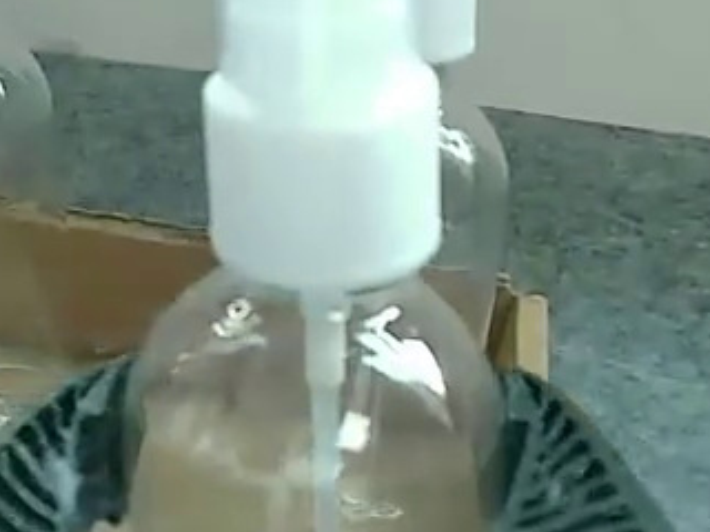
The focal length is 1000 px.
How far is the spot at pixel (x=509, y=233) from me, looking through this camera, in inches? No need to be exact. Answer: 12 in
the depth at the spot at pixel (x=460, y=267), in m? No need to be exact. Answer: 0.17 m
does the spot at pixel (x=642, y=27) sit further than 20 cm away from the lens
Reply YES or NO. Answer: YES
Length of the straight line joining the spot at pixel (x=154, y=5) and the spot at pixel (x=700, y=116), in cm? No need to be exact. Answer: 19 cm
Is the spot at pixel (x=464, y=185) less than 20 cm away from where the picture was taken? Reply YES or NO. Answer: YES
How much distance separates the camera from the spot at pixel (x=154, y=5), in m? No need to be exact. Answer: 0.35 m
